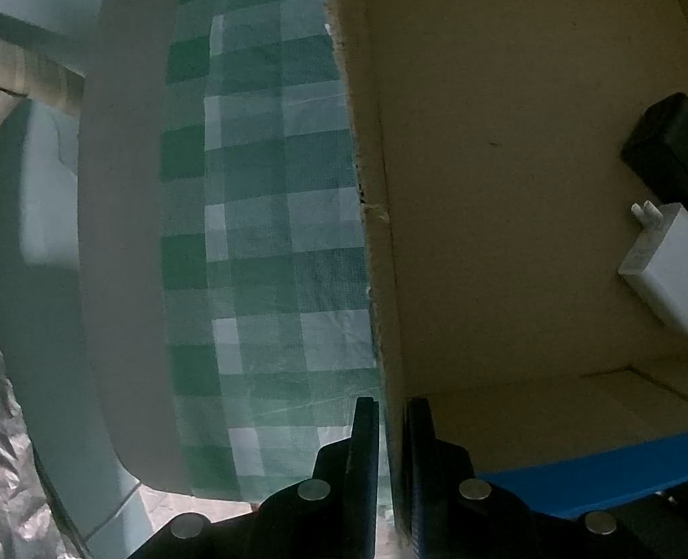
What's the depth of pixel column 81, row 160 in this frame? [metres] 0.218m.
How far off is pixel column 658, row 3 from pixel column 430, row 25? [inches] 6.6in.
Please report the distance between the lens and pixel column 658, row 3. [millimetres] 164mm.
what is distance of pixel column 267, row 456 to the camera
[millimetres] 214mm.
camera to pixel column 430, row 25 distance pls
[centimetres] 18.5cm.
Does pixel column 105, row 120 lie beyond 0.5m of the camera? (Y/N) N.
